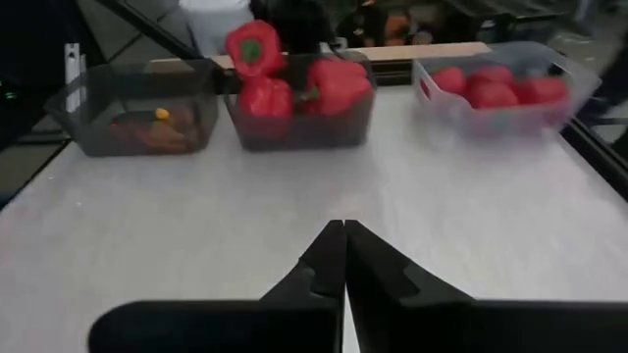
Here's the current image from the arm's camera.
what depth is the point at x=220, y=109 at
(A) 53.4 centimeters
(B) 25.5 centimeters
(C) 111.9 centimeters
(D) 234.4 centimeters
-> A
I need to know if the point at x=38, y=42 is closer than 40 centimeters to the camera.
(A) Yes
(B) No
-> B
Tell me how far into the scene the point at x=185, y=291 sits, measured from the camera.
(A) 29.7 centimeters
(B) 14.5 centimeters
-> A
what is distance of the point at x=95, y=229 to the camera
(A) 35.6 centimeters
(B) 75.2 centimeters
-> A
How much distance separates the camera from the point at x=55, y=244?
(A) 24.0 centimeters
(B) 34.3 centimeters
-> B
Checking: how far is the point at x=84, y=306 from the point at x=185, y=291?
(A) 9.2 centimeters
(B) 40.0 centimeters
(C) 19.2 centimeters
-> A
